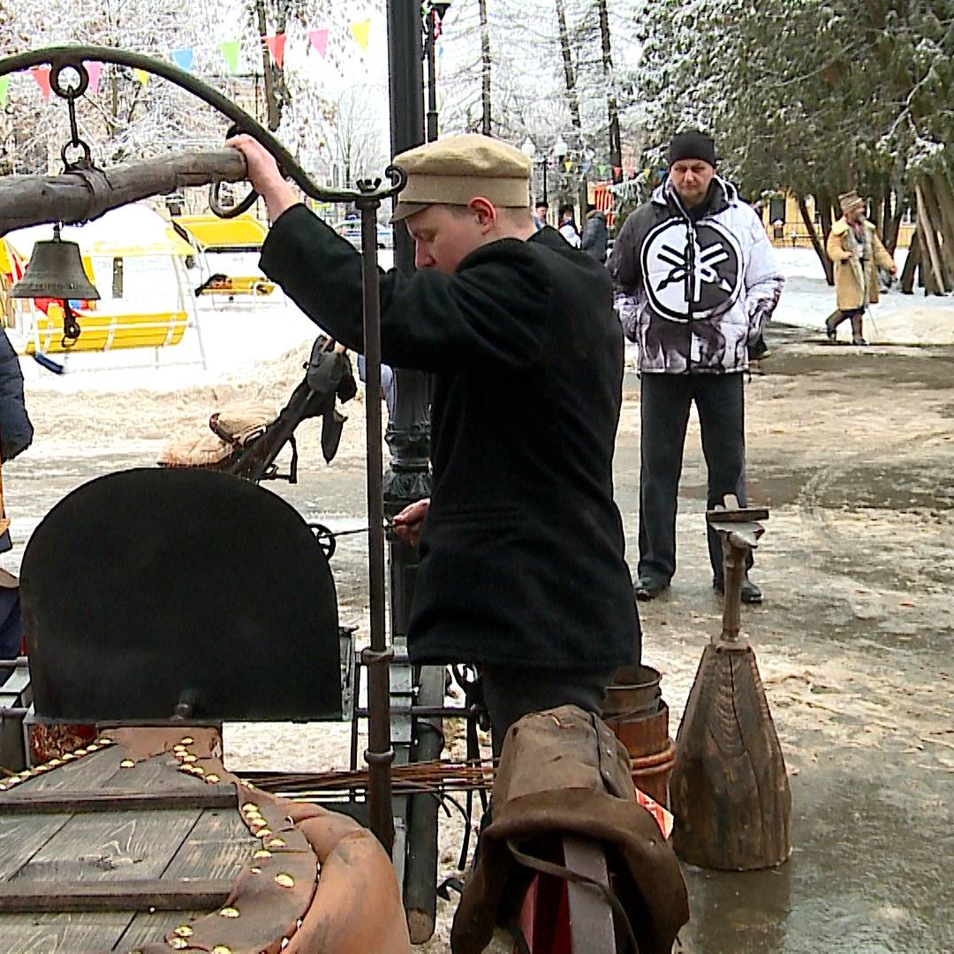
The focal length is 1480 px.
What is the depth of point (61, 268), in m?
4.750
